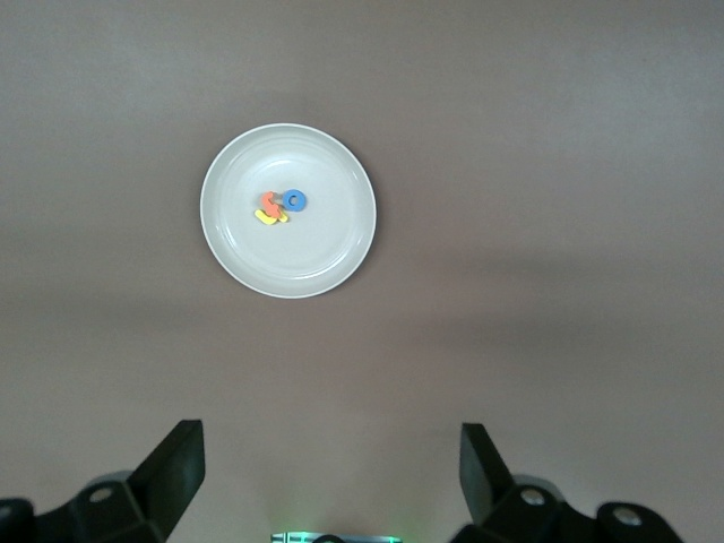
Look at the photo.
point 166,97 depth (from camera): 482 millimeters
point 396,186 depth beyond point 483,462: 390 millimeters
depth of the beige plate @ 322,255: 528 millimeters
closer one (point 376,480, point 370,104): Point 370,104
